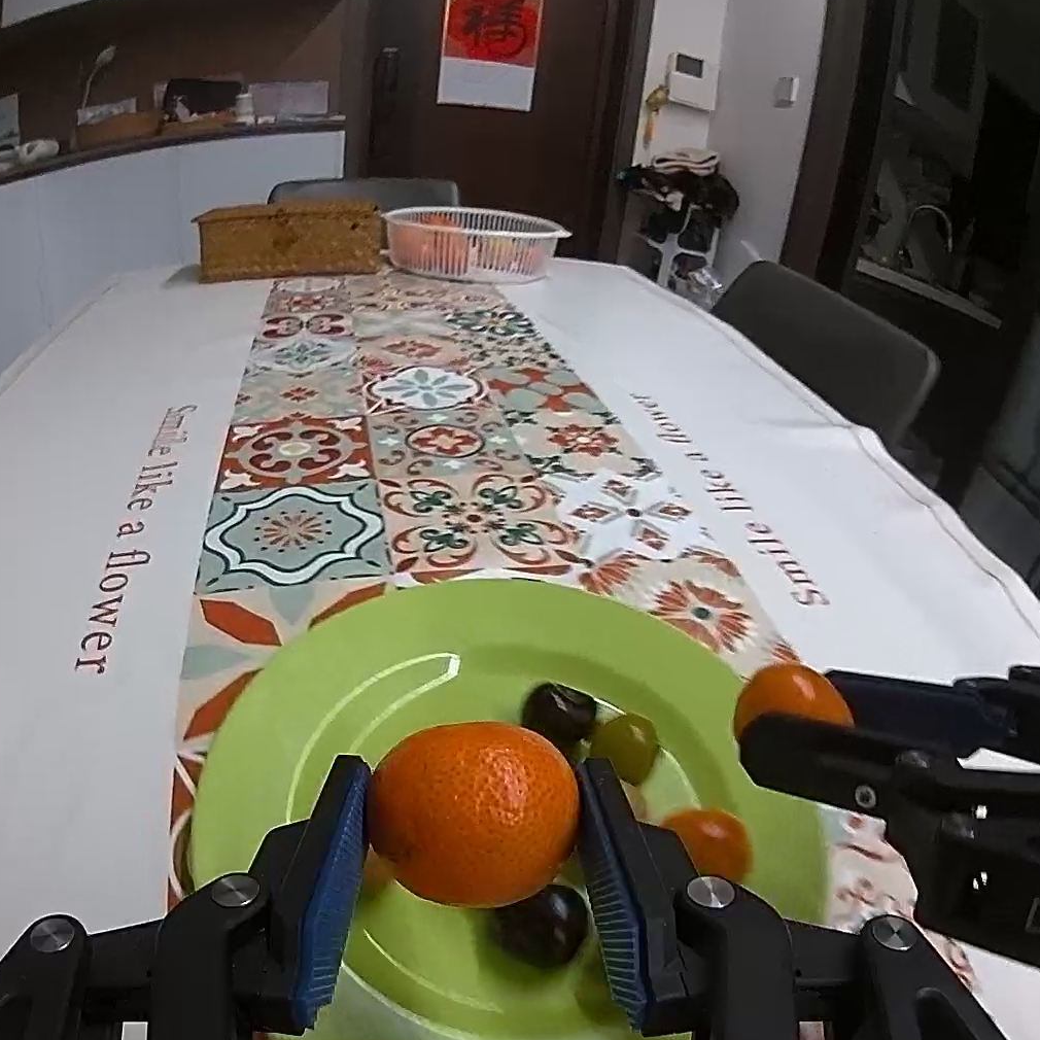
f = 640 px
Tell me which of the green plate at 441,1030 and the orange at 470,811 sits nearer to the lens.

The orange

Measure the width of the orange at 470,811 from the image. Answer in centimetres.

3.8 cm

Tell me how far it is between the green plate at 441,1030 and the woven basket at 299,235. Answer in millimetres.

876 mm

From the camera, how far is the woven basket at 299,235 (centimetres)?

72.3 cm

